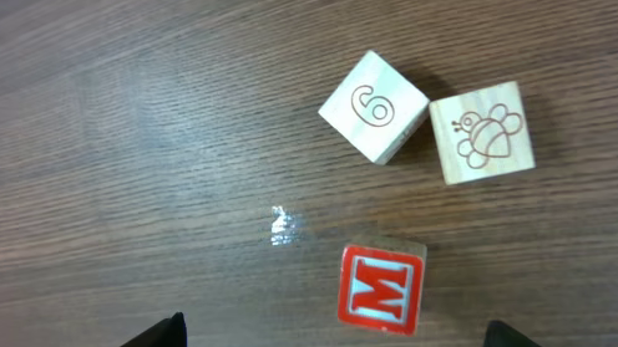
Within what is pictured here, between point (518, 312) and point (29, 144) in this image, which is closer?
point (518, 312)

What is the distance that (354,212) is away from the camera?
0.593 ft

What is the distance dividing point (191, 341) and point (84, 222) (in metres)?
0.09

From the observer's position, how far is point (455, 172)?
13.8 cm

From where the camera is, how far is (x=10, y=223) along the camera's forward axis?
247mm

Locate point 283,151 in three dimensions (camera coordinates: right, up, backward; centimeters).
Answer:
(-1.1, 1.0, -19.2)

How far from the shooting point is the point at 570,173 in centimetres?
15.3

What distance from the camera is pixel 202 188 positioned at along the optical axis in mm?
205

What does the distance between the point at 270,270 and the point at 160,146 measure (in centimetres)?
8.6

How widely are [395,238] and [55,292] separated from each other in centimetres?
19.8

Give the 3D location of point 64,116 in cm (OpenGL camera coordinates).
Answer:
(-13.5, 3.2, -23.3)

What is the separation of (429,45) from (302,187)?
0.273 feet

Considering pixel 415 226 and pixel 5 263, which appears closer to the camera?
pixel 415 226

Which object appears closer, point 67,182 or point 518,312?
point 518,312

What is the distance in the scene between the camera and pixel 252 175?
197 mm

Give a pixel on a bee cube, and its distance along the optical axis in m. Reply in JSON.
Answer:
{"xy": [481, 131], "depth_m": 0.136}

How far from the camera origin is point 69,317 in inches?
9.20

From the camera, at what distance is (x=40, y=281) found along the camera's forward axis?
0.24 m
